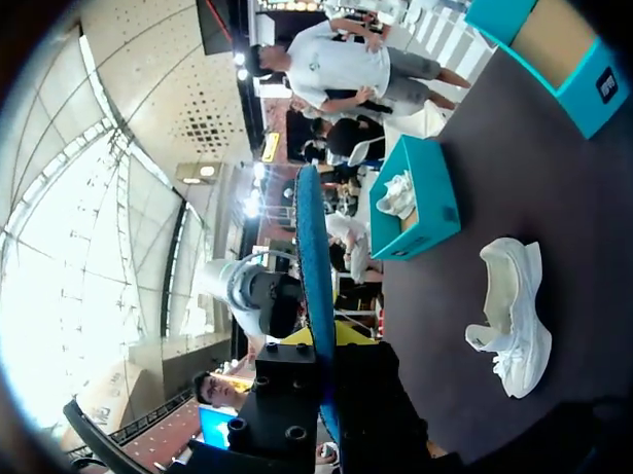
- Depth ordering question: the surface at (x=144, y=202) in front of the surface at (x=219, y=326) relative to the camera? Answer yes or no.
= yes
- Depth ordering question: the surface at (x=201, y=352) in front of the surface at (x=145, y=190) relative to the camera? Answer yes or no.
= no
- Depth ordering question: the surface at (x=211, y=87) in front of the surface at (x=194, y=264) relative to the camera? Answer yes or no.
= yes
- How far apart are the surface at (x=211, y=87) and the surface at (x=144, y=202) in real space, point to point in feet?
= 10.8
